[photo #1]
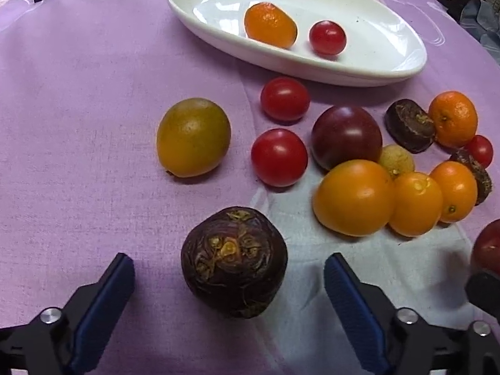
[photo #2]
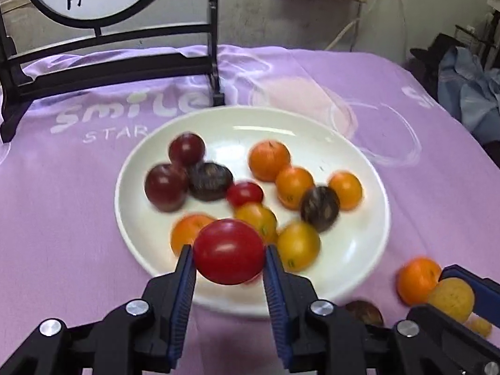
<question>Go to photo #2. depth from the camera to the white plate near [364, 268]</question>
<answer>0.195 m.</answer>
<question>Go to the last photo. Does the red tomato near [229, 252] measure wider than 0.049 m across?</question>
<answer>No.</answer>
